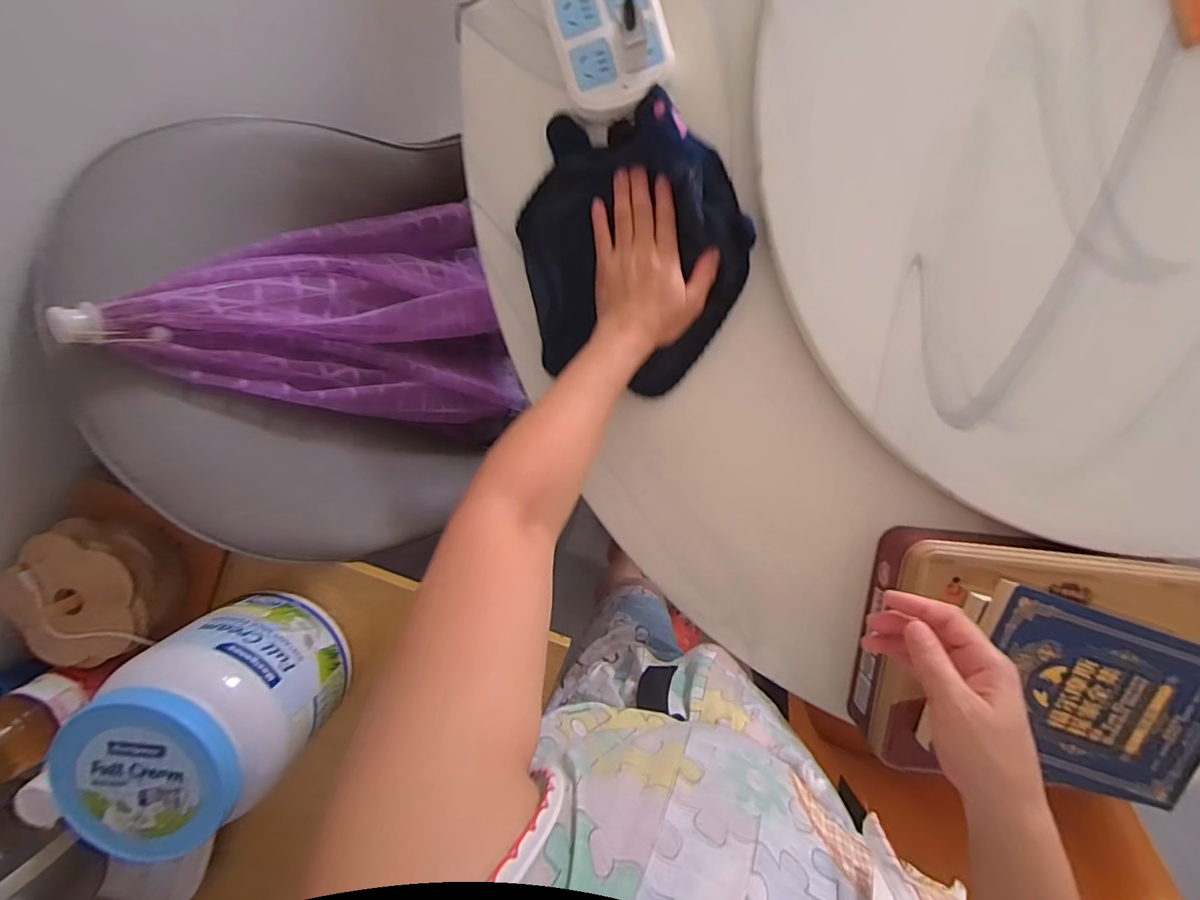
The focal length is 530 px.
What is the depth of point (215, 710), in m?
0.35
